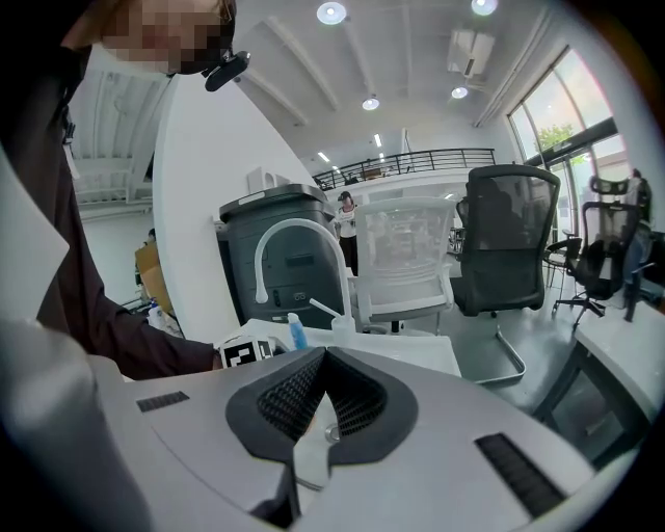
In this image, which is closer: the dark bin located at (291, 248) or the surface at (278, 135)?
The dark bin located at (291, 248)
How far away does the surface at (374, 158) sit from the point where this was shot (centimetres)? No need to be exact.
457 centimetres
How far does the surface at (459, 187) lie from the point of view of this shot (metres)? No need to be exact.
3.83 metres
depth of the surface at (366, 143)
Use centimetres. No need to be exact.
426 centimetres
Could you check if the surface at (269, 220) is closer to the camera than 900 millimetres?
Yes
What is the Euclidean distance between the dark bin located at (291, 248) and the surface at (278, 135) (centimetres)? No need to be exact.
277 centimetres
